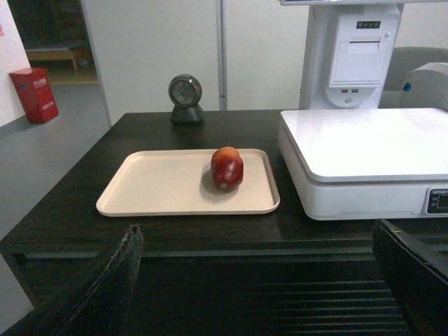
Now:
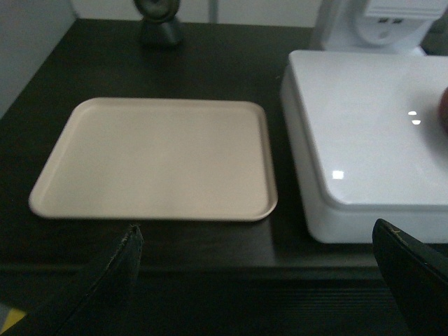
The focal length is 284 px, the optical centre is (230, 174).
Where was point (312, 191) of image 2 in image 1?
[303, 180]
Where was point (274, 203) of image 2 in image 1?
[278, 201]
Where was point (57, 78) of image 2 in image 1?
[112, 144]
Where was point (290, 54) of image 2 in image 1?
[281, 113]
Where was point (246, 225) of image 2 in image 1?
[258, 217]
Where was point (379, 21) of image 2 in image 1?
[341, 91]
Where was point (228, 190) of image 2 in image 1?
[243, 197]
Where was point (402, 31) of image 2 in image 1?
[361, 98]
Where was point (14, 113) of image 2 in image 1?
[81, 164]
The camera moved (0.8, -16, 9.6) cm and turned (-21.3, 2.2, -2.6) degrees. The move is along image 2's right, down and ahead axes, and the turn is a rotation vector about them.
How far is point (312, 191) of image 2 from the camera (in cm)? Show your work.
Same point in image 1: (303, 180)
Lens distortion: small
With the camera's turn undone = (303, 180) rotated by (21.3, -2.2, 2.6) degrees = (298, 74)
Disparity in y = 74 - 191 = -117 px
Pixels from centre = 74 - 174 = -100 px
Depth = (focal length · move down - pixels from centre · move ahead) / disparity = (284 · (-16) - (-100) · 9.6) / (-117) = (-4544 - (-960)) / (-117) = -3584 / (-117) = 30.6 cm
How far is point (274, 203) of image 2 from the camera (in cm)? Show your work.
Same point in image 1: (278, 201)
Lens distortion: small
With the camera's turn undone = (278, 201) rotated by (21.3, -2.2, 2.6) degrees = (269, 95)
Disparity in y = 95 - 203 = -108 px
Pixels from centre = 95 - 174 = -79 px
Depth = (focal length · move down - pixels from centre · move ahead) / disparity = (284 · (-16) - (-79) · 9.6) / (-108) = (-4544 - (-758.4)) / (-108) = -3785.6 / (-108) = 35.1 cm
